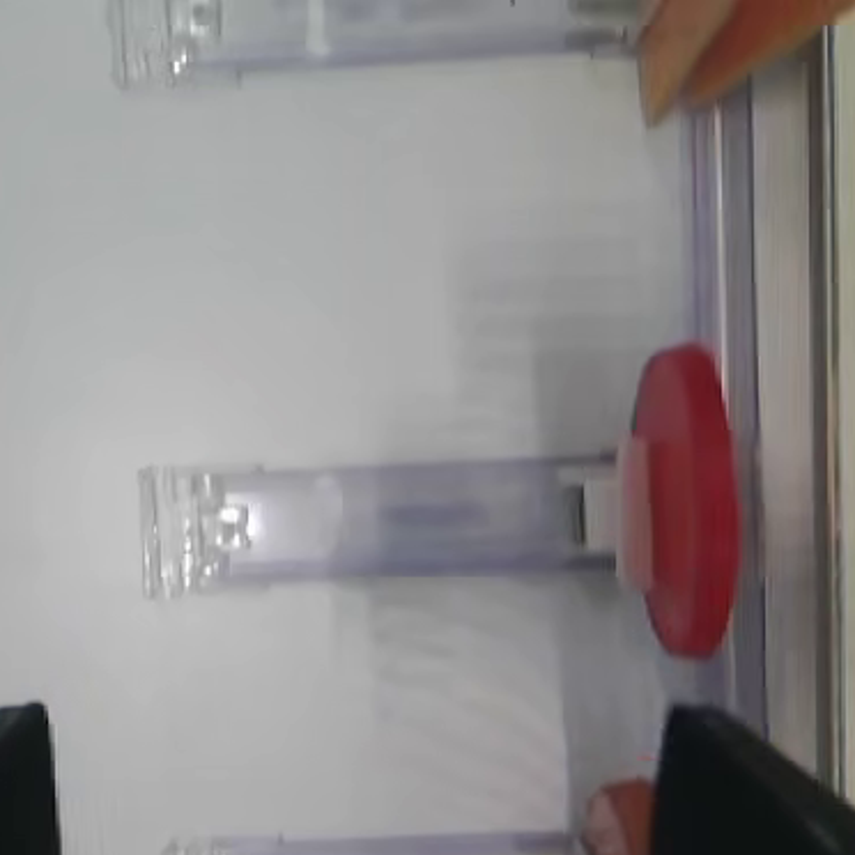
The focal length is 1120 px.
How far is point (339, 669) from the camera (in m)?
0.35
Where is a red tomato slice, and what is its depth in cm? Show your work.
Pixel: (688, 529)
Edges: (679, 345), (679, 656)
Size in the image = 656 - 345 = 311 px
Actual size ≈ 7.8 cm
Depth = focal length * actual size / size in the image = 1120 * 7.8 / 311 = 28.1 cm
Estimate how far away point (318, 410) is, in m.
0.34
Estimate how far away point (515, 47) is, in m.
0.34
